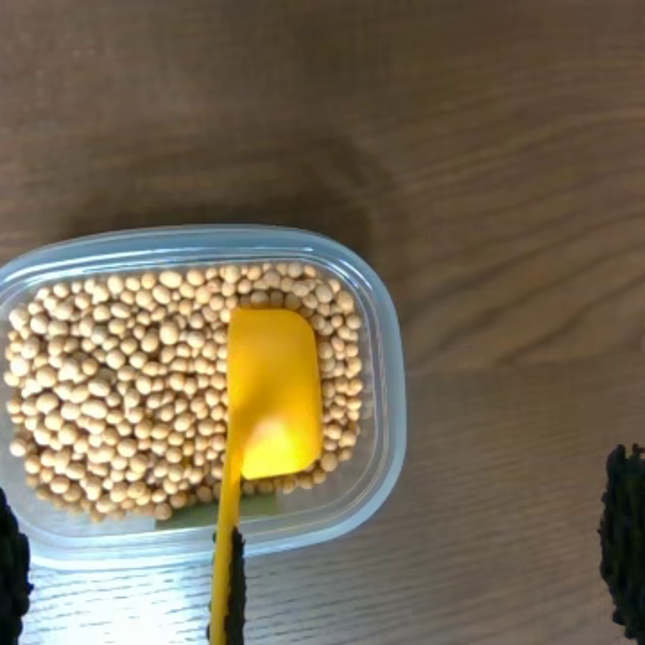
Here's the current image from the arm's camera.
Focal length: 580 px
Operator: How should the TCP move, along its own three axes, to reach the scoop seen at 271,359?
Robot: 0.8 centimeters to the left, then 3.0 centimeters down, then 11.5 centimeters forward
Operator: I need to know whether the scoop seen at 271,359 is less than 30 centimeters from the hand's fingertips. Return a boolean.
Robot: true
